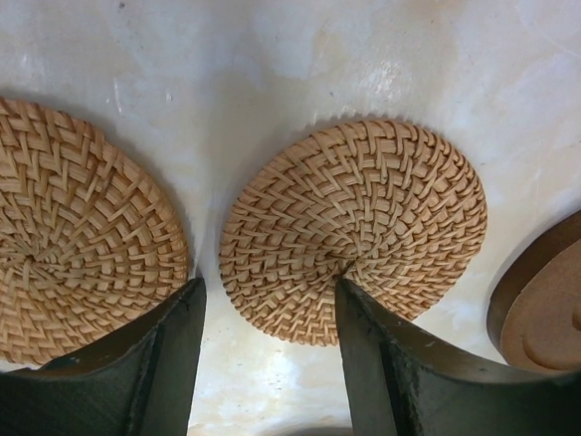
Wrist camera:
Query: Sideways, where's the woven straw coaster at <376, 203> compared to the fingertips?
(1) 4 cm to the left (2) 4 cm to the right
Result: 2
Query: Along the viewing direction, how far away is the woven straw coaster at <376, 203>?
(1) 13 cm (2) 22 cm
Result: 1
